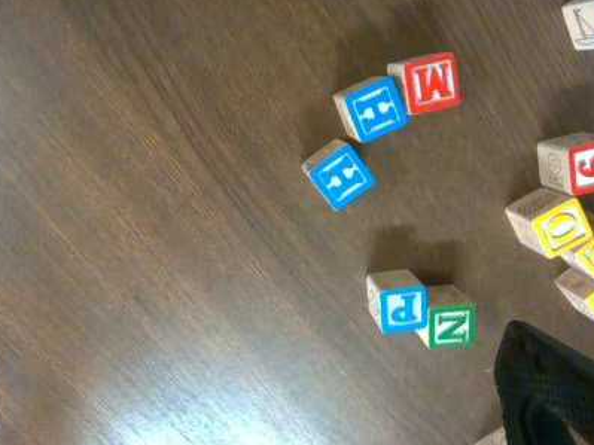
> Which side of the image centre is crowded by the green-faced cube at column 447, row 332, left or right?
right
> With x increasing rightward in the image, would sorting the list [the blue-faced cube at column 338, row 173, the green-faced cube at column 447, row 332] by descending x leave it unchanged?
no
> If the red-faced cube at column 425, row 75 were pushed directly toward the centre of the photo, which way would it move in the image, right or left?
left
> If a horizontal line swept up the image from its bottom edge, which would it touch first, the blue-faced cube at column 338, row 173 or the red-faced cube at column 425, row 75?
the blue-faced cube
